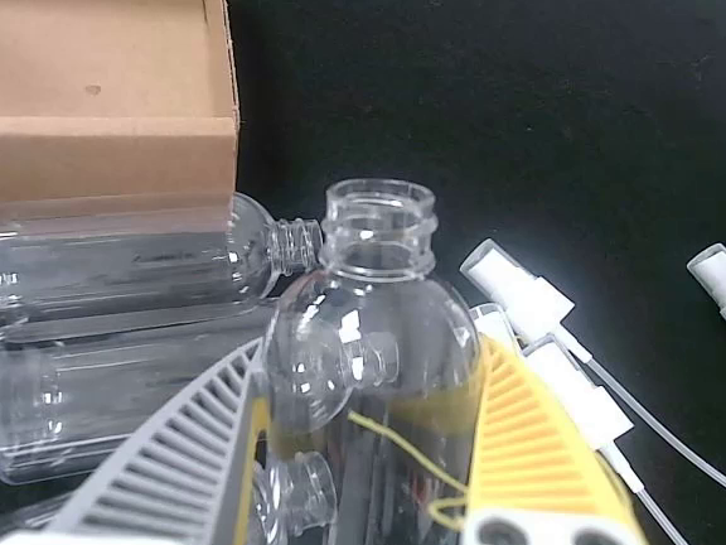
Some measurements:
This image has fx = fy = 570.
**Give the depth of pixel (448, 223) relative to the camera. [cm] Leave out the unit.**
25.8

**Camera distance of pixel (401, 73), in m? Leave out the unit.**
0.311

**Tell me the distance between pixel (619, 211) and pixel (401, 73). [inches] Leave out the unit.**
5.2

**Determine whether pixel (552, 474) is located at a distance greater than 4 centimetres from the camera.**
yes

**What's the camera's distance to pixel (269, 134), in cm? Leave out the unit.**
26.7

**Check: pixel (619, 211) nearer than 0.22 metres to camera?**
no

